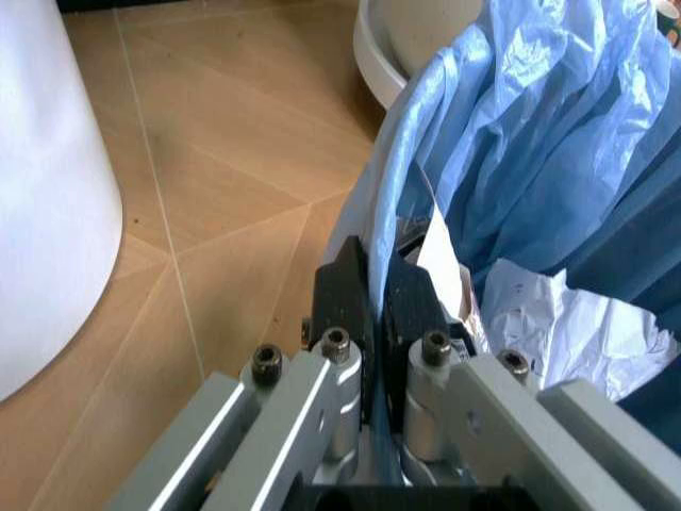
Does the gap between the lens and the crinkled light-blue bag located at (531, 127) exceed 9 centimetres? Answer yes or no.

yes

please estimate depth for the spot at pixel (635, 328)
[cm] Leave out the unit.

19.5

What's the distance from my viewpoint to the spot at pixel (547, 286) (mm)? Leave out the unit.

213

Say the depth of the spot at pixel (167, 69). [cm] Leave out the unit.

59.3

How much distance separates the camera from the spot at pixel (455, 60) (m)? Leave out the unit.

0.136

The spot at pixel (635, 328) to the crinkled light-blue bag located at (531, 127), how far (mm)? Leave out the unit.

108

